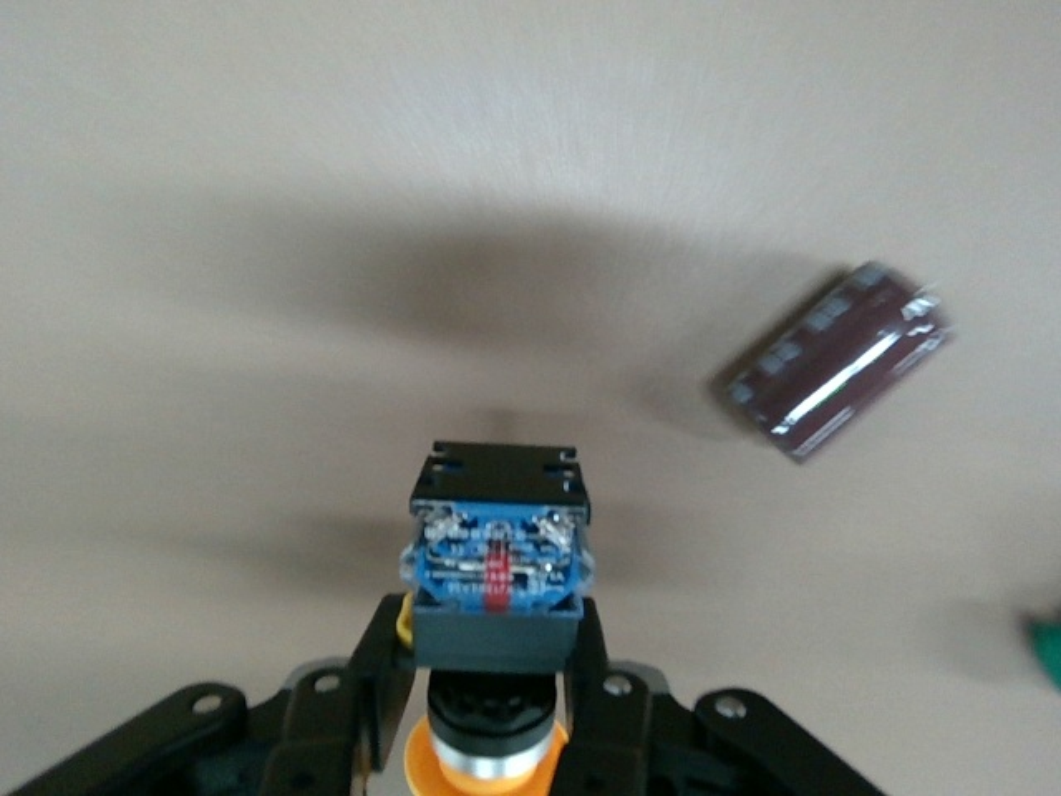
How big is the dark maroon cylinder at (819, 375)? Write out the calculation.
True size ≈ 5.3 cm
Opposite edges: (760, 428), (920, 288)
Size in the image = sqrt((920 - 760)^2 + (428 - 288)^2) = 213 px
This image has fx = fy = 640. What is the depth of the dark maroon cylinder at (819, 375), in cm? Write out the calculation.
Distance from the camera = focal length * true size / size in the image = 640 * 5.3 / 213 = 15.9 cm
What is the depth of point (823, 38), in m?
0.167
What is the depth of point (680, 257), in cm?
18.2
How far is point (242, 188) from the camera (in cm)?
17.5
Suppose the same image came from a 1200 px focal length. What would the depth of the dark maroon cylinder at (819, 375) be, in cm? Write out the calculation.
Distance from the camera = focal length * true size / size in the image = 1200 * 5.3 / 213 = 29.9 cm
